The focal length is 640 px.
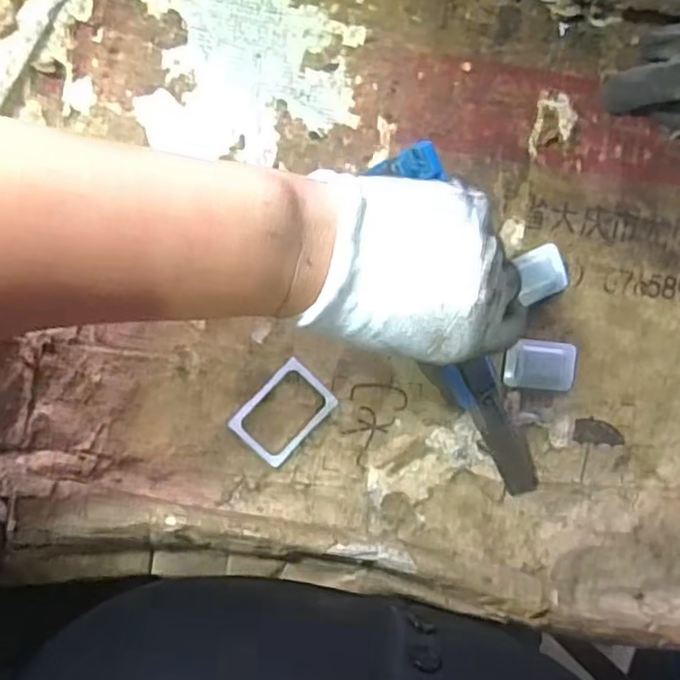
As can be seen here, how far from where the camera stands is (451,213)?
249 millimetres

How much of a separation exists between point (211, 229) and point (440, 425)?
7.32 inches

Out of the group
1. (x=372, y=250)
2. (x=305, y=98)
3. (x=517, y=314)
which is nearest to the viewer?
(x=372, y=250)

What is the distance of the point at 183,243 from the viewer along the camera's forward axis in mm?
203

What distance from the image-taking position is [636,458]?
0.361 meters

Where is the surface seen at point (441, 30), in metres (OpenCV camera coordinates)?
(0.053, -0.160, 0.331)

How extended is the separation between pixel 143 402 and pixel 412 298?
15.1cm

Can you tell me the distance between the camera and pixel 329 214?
23.5 cm

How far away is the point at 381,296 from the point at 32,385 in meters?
0.177

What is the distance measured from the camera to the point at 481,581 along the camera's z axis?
31.8 cm

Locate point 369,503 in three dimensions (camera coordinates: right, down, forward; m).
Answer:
(0.016, 0.087, 0.340)

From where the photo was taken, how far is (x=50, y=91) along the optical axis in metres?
0.303

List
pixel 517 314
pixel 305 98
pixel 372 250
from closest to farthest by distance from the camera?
pixel 372 250
pixel 517 314
pixel 305 98

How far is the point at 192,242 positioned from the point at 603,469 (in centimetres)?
27.0

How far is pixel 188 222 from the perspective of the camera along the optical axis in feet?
0.664

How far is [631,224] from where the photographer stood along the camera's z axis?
1.138ft

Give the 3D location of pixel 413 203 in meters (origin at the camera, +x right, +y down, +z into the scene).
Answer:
(0.029, -0.053, 0.247)

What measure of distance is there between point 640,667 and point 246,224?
667mm

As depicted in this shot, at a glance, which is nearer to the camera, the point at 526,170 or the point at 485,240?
the point at 485,240

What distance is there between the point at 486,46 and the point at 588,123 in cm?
6.8

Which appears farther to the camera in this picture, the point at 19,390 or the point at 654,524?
the point at 654,524

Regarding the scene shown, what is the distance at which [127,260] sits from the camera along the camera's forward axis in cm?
19.6
